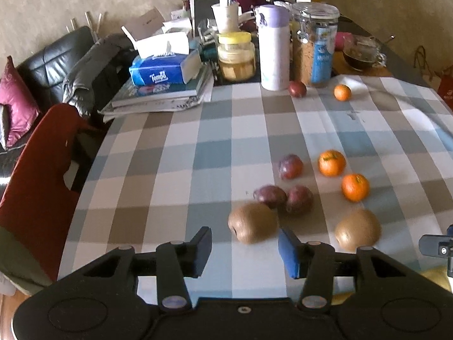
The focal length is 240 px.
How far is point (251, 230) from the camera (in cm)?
26.9
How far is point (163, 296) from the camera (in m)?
0.06
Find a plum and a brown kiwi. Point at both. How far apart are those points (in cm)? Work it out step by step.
Plum: pixel (270, 195), depth: about 30.3 cm
Brown kiwi: pixel (253, 222), depth: about 27.0 cm
Gap across the image: about 3.8 cm
Depth gap = 30.3 - 27.0 = 3.3 cm
Distance = sqrt(gap across the image^2 + depth gap^2) = sqrt(3.8^2 + 3.3^2) = 5.0 cm
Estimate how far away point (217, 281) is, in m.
0.27
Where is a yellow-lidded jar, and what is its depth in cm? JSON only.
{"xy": [235, 48], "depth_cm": 48.1}
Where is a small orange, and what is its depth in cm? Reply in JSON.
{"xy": [355, 186], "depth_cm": 30.3}
